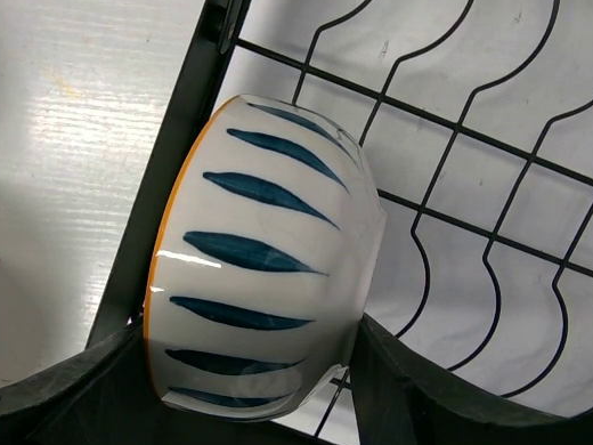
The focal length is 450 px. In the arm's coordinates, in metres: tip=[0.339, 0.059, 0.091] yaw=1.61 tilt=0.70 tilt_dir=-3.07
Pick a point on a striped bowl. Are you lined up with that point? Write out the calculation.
Striped bowl: at (269, 236)
Going straight down, the gripper lands at: (256, 321)
Error right in the image: about 0.007 m
Error up in the image: about 0.033 m
Image right, in the arm's axes = (cos(yaw), sin(yaw)) = (cos(1.61), sin(1.61)) = (-0.039, 0.999)
Image up, in the arm's axes = (-sin(yaw), cos(yaw)) = (-0.999, -0.039)
Move = error right * image right + error up * image up = 0.007 * (-0.039, 0.999) + 0.033 * (-0.999, -0.039) = (-0.033, 0.006) m
Goal = tip + move = (0.339, 0.059) + (-0.033, 0.006) = (0.306, 0.065) m
Distance to move = sqrt((-0.033)^2 + 0.006^2) = 0.034 m
Lined up (within 0.02 m)? 0.034 >= 0.02, so no
